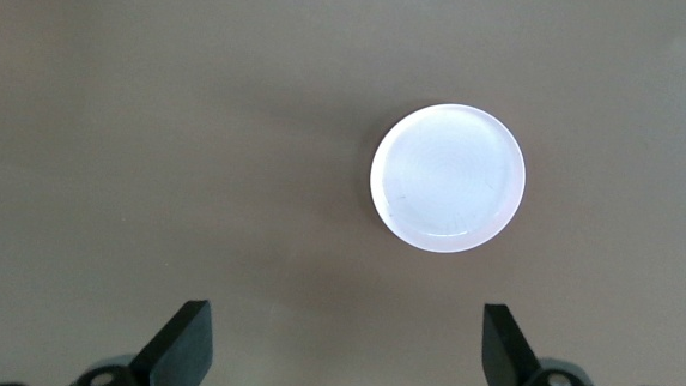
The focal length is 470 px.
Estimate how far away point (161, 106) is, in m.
0.554
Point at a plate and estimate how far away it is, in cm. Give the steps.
Pixel: (447, 180)
Endpoints: (370, 178), (524, 178)
Size in the image = 524 - 370 = 154 px
True size ≈ 18.6 cm
Depth = focal length · true size / size in the image = 470 · 18.6 / 154 = 56.8 cm
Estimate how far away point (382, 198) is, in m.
0.569
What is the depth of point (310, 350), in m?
0.628
